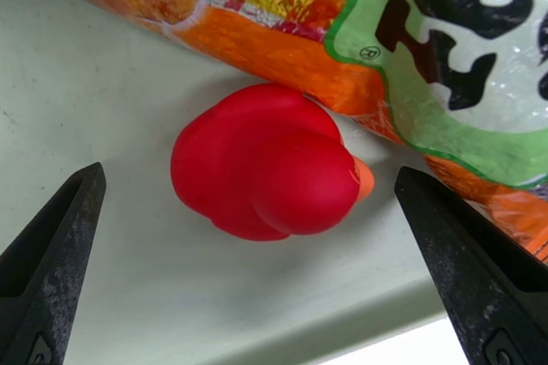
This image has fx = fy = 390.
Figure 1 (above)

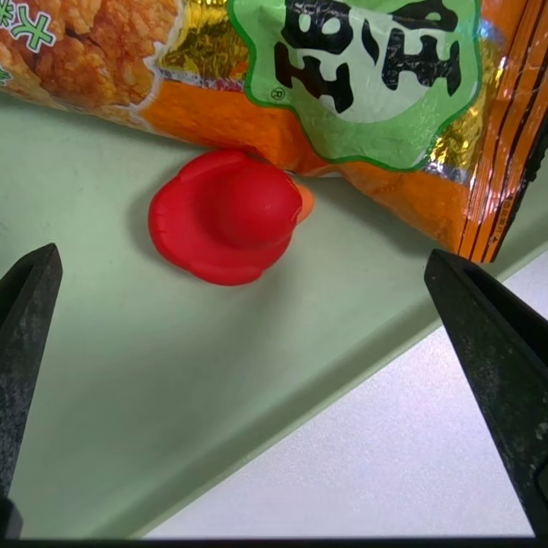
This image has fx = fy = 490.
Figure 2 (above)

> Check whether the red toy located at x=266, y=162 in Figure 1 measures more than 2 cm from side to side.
yes
